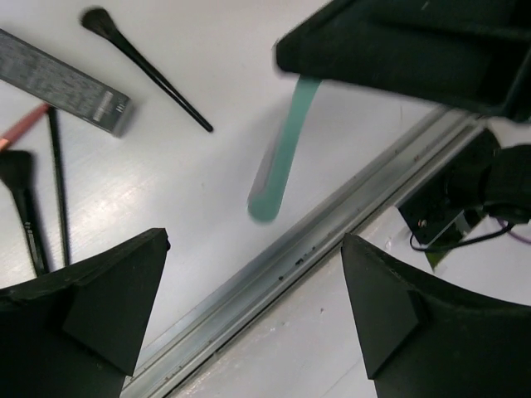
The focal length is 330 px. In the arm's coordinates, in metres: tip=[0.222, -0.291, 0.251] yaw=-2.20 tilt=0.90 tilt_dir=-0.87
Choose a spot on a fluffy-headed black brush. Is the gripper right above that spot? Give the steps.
Fluffy-headed black brush: at (96, 20)
Going straight down, the gripper lands at: (199, 212)
Offset right in the image ≈ -0.109 m
Offset up in the image ≈ 0.201 m
Image right, in the arm's axes = (cos(yaw), sin(yaw)) = (cos(-2.20), sin(-2.20)) = (-0.589, -0.808)
Image up, in the arm's axes = (-sin(yaw), cos(yaw)) = (0.808, -0.589)
Move = offset right × image right + offset up × image up = -0.109 × (-0.589, -0.808) + 0.201 × (0.808, -0.589) = (0.227, -0.030) m
Target = tip + move = (0.222, -0.291) + (0.227, -0.030) = (0.449, -0.321) m
Distance to move = √(0.227² + (-0.030)²) = 0.229 m
Lined up (within 0.02 m)? 0.229 ≥ 0.02, so no
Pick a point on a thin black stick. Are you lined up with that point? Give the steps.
Thin black stick: at (52, 112)
Going straight down, the gripper lands at: (199, 212)
Offset right in the image ≈ -0.151 m
Offset up in the image ≈ 0.104 m
Image right, in the arm's axes = (cos(yaw), sin(yaw)) = (cos(-2.20), sin(-2.20)) = (-0.589, -0.808)
Image up, in the arm's axes = (-sin(yaw), cos(yaw)) = (0.808, -0.589)
Move = offset right × image right + offset up × image up = -0.151 × (-0.589, -0.808) + 0.104 × (0.808, -0.589) = (0.173, 0.061) m
Target = tip + move = (0.222, -0.291) + (0.173, 0.061) = (0.395, -0.230) m
Distance to move = √(0.173² + 0.061²) = 0.183 m
Lined up (within 0.02 m)? 0.183 ≥ 0.02, so no
